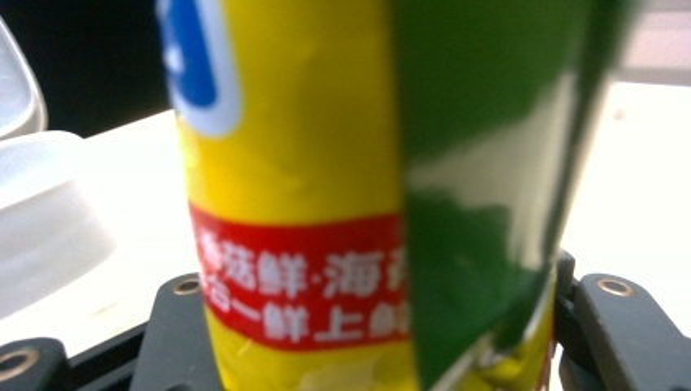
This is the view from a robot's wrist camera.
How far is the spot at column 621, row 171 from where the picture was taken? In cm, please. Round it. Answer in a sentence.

From where the picture was taken, the spot at column 621, row 171 is about 25 centimetres away.

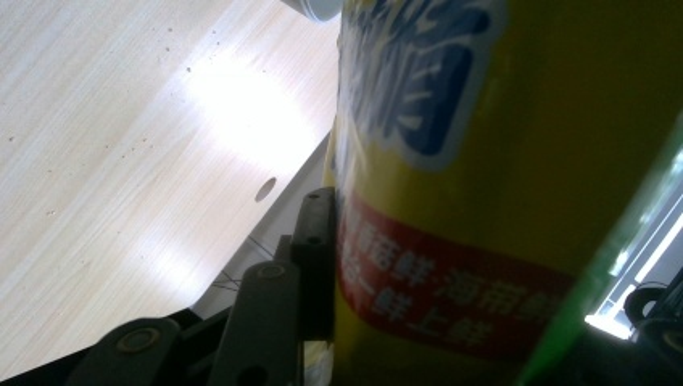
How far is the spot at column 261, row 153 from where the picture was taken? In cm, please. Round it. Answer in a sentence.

From where the picture was taken, the spot at column 261, row 153 is about 39 centimetres away.

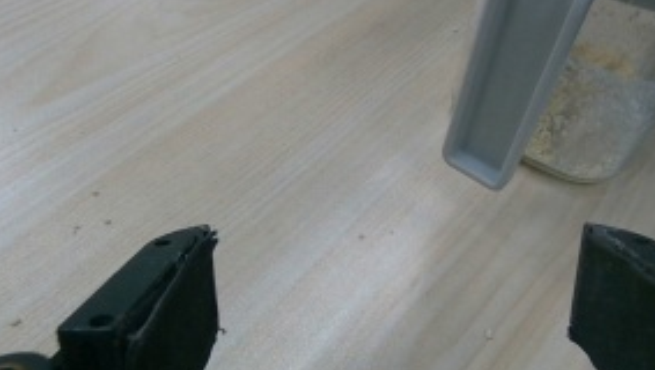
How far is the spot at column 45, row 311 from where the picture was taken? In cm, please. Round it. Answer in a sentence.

From where the picture was taken, the spot at column 45, row 311 is about 15 centimetres away.

